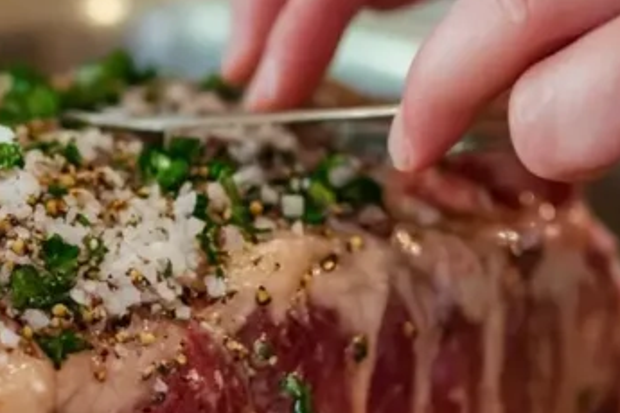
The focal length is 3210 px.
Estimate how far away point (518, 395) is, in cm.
62.4
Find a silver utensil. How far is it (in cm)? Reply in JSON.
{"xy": [252, 121], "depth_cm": 61.5}
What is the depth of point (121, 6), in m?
0.787
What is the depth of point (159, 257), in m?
0.574
